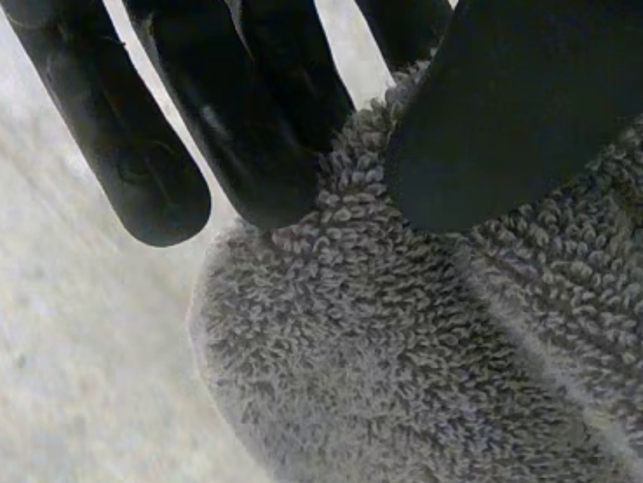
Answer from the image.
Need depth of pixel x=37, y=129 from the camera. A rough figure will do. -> Approximately 0.76 m.
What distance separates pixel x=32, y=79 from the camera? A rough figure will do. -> Approximately 0.78 m.
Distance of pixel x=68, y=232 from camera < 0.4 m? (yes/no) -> No.
